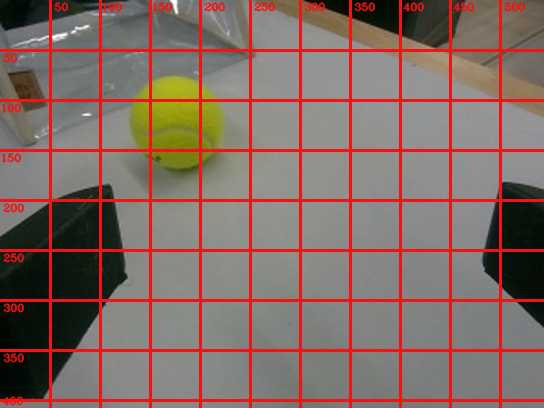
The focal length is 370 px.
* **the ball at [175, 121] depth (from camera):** 24.3 cm
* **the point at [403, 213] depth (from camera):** 25.2 cm
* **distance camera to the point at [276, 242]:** 23.7 cm
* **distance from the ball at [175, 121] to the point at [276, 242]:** 10.2 cm
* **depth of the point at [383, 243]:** 23.4 cm
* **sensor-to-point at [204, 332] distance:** 19.6 cm
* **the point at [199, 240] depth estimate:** 23.9 cm
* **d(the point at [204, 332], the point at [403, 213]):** 15.1 cm
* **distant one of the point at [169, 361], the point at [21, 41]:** the point at [21, 41]
